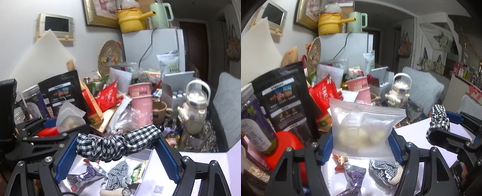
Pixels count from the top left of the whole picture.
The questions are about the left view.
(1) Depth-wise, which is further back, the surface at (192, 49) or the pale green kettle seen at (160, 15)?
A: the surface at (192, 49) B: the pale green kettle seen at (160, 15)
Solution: A
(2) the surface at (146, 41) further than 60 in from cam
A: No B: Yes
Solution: A
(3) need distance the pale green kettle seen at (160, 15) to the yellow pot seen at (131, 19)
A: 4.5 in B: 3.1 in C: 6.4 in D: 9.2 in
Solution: D
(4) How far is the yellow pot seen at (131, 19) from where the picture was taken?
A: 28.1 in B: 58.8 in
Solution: A
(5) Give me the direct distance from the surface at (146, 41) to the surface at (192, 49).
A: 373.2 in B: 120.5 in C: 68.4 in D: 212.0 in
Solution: B
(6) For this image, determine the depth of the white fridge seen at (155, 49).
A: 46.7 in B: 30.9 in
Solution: B
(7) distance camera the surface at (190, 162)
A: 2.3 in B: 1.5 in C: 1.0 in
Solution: A
